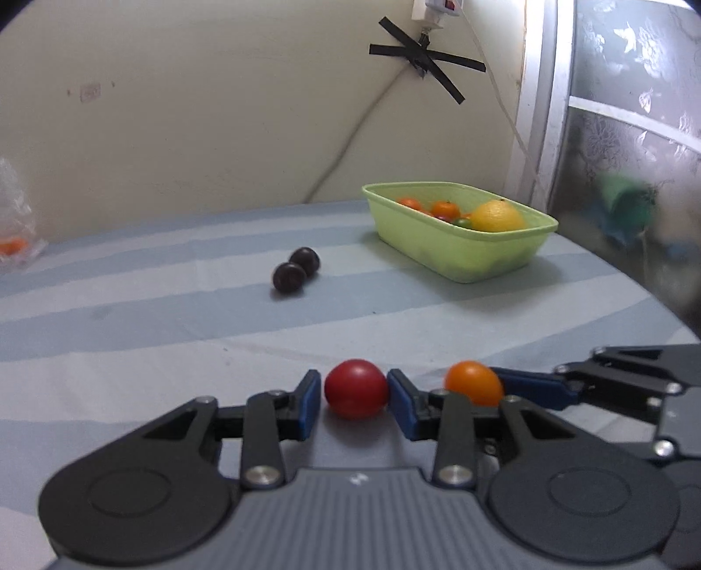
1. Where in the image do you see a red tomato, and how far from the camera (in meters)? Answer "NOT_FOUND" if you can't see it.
(356,388), 0.139 m
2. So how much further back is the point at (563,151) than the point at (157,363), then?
Roughly 0.335 m
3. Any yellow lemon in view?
Yes
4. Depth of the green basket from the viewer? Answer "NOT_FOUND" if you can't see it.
Roughly 0.260 m
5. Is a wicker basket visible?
No
